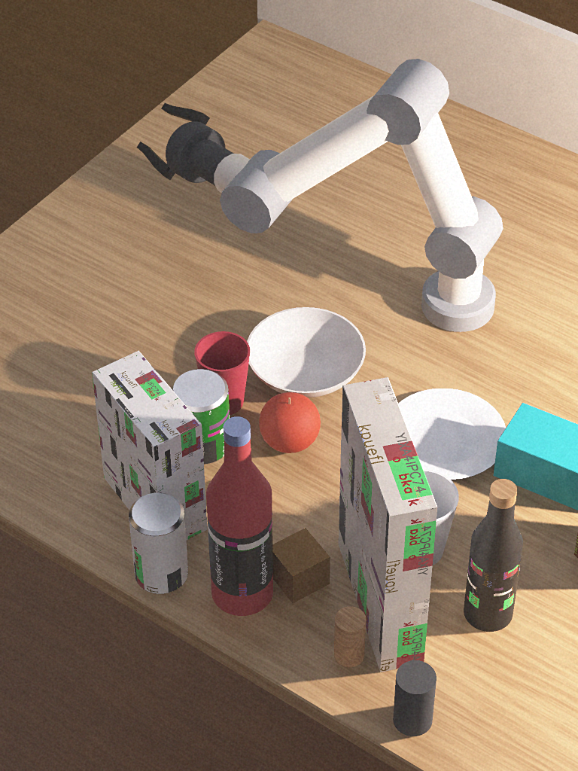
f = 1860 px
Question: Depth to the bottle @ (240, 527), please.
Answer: 7.0 feet

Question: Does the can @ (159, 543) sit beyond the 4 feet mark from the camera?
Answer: Yes

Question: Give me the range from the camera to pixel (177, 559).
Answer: 7.3 feet

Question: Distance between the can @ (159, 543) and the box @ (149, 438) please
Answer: 0.4 feet

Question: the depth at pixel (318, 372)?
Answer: 8.3 feet

